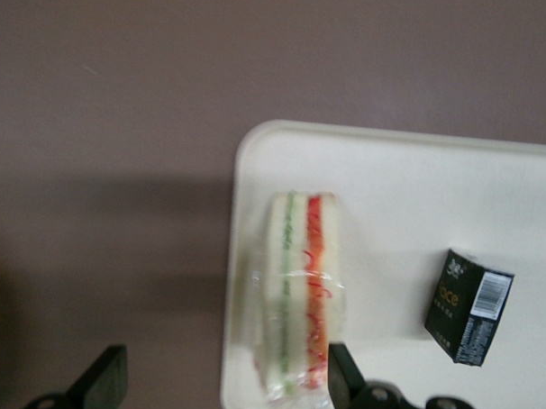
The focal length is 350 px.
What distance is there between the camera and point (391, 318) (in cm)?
29.4

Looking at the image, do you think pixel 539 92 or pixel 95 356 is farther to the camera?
pixel 95 356

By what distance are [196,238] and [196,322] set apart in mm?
74

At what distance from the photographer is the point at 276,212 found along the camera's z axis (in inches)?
9.82

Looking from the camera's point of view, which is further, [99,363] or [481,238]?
[481,238]

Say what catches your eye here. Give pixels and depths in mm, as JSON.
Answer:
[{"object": "sandwich", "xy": [297, 296], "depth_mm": 215}, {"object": "cream tray", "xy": [419, 196], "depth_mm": 282}]

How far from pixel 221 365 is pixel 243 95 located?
230mm

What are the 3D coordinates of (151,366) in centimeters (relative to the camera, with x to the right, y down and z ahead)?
(-10.7, 14.2, 30.4)

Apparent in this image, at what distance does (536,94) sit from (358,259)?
0.192 metres

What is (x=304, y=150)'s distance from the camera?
0.279 meters

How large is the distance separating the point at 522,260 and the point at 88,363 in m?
0.383

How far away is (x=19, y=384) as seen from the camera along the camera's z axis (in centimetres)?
30.8

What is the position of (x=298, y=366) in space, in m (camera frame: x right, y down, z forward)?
(0.016, 0.099, 0.212)

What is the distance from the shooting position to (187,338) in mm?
301

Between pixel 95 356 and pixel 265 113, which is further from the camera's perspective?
pixel 95 356

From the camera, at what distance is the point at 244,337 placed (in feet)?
0.978

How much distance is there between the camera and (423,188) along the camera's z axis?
28.1 cm

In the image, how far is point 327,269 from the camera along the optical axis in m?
0.223
